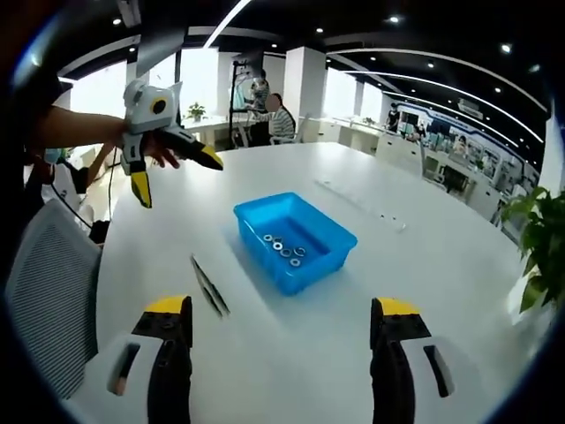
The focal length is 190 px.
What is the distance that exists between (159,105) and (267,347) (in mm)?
340

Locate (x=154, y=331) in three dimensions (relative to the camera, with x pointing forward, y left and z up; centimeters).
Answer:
(8.0, 8.2, -7.4)

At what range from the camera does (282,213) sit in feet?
1.178

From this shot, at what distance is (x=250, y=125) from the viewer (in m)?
2.233

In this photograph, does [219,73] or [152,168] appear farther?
[219,73]

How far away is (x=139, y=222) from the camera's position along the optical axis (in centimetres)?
31.8

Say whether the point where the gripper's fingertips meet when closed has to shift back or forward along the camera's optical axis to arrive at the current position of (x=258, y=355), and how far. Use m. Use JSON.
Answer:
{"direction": "forward", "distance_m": 0.028}

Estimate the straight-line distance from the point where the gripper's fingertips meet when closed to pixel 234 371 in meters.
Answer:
0.109

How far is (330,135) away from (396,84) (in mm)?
3968

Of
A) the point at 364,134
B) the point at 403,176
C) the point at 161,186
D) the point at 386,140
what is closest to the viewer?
the point at 161,186

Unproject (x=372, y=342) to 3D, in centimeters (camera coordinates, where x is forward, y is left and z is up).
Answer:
(10.1, -6.5, -9.2)

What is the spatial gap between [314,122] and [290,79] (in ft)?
4.472

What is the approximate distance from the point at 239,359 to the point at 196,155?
286 mm

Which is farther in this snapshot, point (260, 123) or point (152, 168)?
point (260, 123)

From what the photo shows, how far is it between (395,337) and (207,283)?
8.91 inches

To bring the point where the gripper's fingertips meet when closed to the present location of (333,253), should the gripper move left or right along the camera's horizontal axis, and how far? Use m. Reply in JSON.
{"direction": "right", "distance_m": 0.055}

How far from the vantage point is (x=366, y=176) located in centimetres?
63.5

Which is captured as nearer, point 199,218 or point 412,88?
point 199,218

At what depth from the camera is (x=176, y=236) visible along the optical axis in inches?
11.73

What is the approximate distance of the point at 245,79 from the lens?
1519 millimetres

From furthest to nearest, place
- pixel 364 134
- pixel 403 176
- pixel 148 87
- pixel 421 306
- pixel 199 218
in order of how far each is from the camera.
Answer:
1. pixel 364 134
2. pixel 403 176
3. pixel 199 218
4. pixel 421 306
5. pixel 148 87

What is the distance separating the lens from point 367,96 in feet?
14.598

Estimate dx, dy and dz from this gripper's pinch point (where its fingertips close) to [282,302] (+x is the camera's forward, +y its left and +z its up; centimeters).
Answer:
(8.9, 0.5, -4.6)

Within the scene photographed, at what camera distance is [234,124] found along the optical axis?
1982 mm

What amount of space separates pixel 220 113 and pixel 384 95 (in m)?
5.162

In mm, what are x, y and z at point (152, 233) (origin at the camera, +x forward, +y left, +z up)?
(295, 255, -35)

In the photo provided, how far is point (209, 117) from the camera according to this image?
260.9 centimetres
